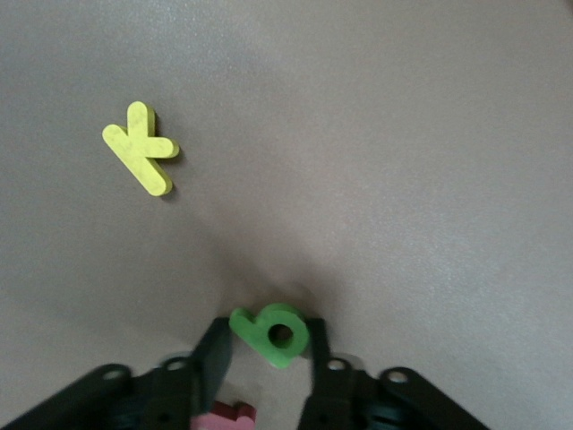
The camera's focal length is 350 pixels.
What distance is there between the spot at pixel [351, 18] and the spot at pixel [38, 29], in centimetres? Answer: About 12.2cm.
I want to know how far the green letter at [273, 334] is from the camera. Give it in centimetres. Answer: Estimated at 15.1cm.
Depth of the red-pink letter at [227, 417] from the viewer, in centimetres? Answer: The depth is 15.4cm.
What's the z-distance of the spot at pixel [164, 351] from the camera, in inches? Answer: Looks like 6.1in.
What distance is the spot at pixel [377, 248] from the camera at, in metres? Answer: Its depth is about 0.149m.
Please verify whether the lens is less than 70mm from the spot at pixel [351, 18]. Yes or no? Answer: no
